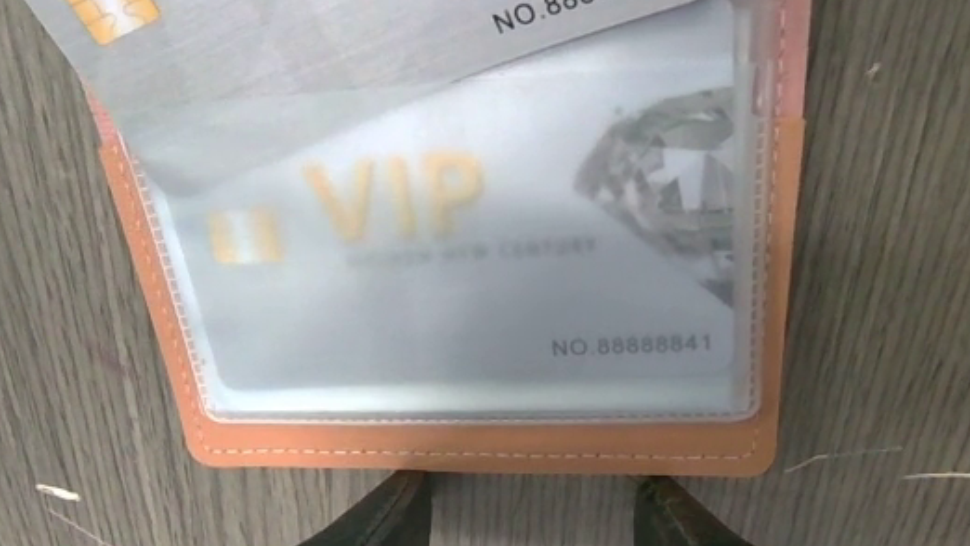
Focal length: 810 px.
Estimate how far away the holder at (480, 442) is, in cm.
12.8
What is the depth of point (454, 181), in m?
0.114
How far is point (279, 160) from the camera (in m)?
0.115
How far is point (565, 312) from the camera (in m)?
0.122
